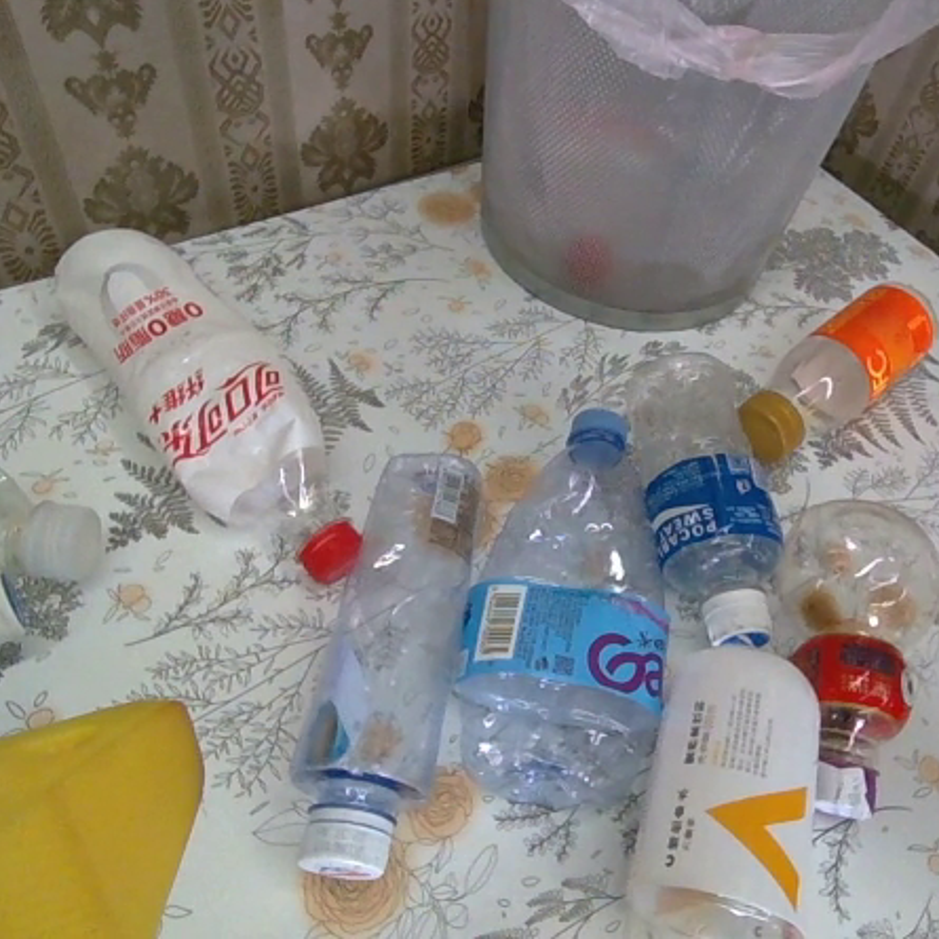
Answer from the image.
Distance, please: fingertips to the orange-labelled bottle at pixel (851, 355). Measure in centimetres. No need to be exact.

43 cm

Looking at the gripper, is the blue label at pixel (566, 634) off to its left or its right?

Left

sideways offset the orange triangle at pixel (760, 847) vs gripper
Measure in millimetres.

59 mm right

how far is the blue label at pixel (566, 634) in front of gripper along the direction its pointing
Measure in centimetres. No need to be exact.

21 cm

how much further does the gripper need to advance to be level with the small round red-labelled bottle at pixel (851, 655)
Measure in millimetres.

218 mm

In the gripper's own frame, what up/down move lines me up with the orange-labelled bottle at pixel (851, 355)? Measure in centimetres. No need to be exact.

10 cm down

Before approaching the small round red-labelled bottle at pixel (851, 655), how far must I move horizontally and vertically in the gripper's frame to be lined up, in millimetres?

115 mm right, 178 mm down

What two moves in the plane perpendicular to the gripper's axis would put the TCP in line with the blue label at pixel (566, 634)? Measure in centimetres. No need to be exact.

1 cm left, 16 cm down

